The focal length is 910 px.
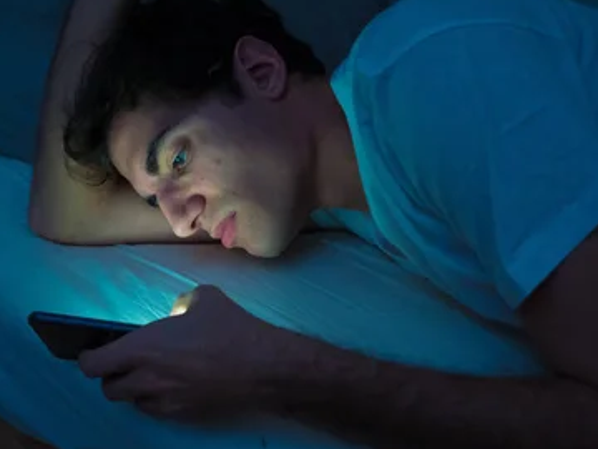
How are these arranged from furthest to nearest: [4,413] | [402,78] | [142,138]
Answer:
[4,413] > [142,138] > [402,78]

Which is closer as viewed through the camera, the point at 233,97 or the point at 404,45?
the point at 404,45

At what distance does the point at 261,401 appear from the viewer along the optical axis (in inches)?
36.3

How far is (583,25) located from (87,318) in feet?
2.00

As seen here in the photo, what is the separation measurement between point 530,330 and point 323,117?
0.37 m

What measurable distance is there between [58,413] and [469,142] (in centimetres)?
61

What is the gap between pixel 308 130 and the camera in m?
1.05

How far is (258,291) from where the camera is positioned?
1114 millimetres

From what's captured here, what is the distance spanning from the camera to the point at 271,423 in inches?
37.3

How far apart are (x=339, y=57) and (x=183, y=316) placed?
1.77 feet

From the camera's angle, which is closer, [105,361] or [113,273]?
[105,361]

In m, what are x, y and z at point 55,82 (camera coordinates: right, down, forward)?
(-0.32, -0.19, 1.20)

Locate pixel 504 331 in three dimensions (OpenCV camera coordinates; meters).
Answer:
(0.24, 0.12, 1.05)

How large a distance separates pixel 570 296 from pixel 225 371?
1.12 feet

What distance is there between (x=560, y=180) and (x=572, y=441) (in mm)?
228

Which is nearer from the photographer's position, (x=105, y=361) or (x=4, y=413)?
(x=105, y=361)

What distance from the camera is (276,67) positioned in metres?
1.05

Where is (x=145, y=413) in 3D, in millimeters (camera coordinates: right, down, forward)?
(-165, 202, 976)

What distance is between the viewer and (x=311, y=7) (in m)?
1.37

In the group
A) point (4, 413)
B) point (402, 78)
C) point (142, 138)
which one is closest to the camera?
point (402, 78)

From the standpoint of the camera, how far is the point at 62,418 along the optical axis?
1.10 meters

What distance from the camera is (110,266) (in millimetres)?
1163

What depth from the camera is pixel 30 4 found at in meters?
1.41
